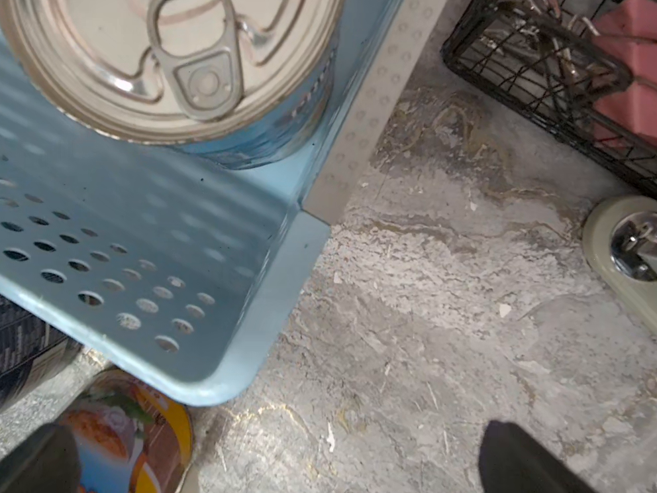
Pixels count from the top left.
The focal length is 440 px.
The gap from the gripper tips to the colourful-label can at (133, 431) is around 12 cm.
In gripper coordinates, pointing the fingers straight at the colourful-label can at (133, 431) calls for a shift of 6 cm to the left and 8 cm down.
